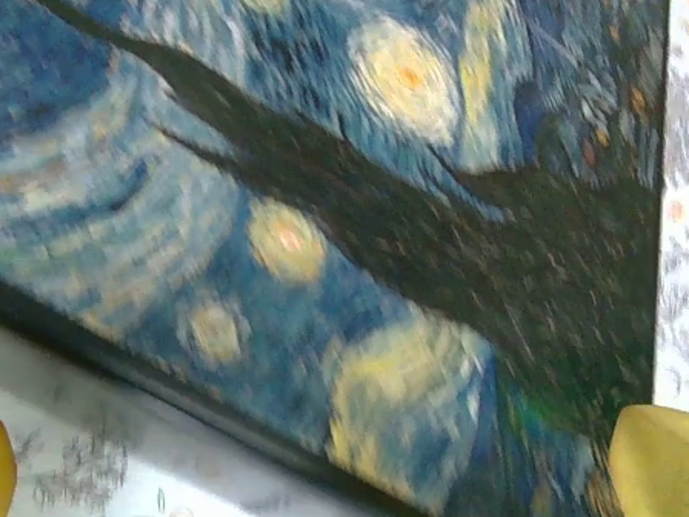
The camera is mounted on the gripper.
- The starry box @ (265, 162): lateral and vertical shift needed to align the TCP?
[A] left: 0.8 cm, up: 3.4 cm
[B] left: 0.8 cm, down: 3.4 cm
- A
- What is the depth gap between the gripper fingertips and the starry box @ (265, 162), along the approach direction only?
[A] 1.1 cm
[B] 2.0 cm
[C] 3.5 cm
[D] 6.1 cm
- C
